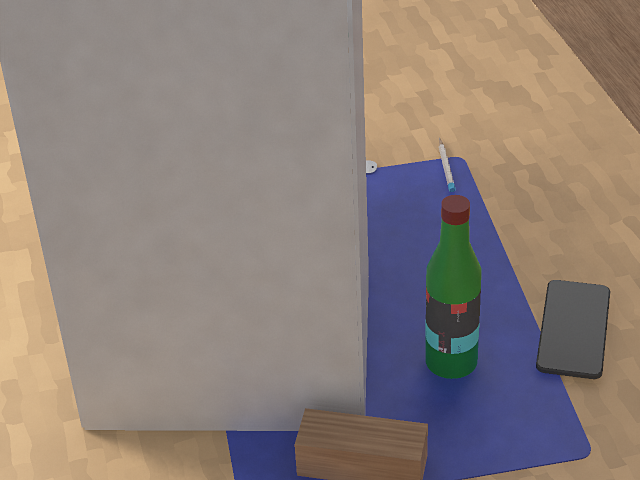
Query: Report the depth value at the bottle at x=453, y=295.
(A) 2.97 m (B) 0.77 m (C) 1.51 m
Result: (C)
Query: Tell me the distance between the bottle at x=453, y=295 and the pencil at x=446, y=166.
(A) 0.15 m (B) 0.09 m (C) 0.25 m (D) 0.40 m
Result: (D)
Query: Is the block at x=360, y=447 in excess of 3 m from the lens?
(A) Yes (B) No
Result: (B)
